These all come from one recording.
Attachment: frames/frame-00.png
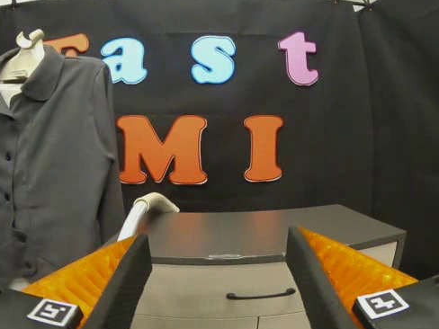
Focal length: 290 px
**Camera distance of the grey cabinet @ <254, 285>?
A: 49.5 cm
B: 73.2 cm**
A

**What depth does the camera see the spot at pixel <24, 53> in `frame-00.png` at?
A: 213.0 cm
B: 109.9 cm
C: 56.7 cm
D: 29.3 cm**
C

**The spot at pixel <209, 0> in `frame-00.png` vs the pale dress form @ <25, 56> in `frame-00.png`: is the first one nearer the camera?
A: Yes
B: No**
B

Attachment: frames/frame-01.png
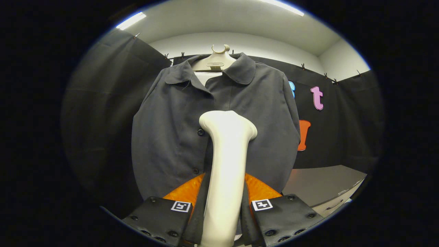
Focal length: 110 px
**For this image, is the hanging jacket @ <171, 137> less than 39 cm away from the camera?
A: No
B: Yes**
B

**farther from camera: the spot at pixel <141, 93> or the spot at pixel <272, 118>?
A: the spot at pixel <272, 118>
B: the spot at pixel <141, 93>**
B

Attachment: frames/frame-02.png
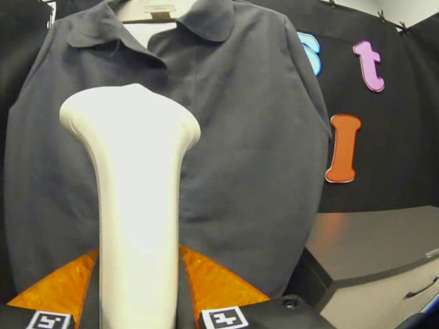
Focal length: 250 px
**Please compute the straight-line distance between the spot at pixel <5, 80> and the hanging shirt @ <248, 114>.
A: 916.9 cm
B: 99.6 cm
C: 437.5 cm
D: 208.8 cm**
B

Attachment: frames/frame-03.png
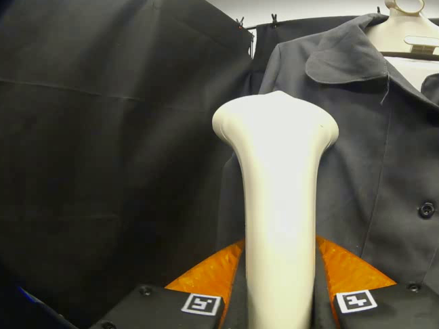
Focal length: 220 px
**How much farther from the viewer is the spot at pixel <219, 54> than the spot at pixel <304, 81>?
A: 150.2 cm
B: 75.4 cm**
B

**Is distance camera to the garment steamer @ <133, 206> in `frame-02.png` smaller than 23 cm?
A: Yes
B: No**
A

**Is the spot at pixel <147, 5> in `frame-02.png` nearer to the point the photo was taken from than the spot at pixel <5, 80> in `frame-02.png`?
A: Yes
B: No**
A

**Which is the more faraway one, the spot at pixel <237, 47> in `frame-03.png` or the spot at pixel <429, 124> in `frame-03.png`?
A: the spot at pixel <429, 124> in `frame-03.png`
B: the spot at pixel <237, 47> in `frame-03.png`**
B

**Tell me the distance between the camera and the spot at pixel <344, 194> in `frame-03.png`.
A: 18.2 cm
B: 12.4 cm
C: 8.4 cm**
A

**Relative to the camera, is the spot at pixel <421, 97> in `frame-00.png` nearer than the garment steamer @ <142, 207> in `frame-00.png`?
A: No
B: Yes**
A

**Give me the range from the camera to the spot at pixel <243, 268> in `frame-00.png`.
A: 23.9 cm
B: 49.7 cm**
B

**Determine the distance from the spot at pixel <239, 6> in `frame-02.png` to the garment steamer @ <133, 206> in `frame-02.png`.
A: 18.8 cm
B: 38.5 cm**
B

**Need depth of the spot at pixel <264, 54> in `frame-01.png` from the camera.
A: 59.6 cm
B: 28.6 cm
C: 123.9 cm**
C

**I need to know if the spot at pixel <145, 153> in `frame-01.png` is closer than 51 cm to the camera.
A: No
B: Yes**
B

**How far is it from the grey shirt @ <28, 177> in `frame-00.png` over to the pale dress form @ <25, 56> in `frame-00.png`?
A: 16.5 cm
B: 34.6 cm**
B

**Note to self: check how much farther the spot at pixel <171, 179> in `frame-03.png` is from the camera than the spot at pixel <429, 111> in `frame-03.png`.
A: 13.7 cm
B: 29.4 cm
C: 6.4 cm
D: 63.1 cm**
D

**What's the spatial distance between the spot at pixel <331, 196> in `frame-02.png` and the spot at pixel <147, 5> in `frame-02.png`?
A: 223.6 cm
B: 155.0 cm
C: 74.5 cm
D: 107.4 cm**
D

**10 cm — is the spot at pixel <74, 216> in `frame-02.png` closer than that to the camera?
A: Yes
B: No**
B

